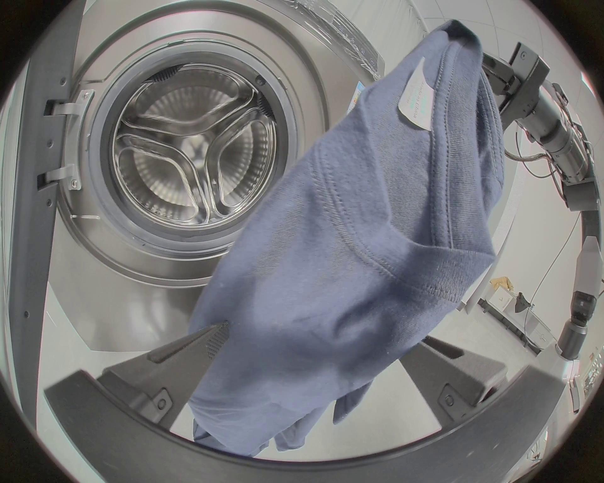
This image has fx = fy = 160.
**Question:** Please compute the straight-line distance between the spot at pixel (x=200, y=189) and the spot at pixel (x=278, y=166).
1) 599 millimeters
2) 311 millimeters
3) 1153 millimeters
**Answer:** 2)

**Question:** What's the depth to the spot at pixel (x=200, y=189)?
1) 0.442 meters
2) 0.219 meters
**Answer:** 1)

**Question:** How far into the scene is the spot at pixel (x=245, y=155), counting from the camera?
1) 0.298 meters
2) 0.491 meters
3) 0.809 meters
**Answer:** 2)

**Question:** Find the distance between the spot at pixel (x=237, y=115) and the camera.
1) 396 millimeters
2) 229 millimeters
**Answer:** 1)

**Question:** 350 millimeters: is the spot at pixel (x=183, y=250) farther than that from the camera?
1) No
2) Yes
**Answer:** 1)

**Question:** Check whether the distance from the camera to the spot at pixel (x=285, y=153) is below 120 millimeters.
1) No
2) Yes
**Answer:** 1)

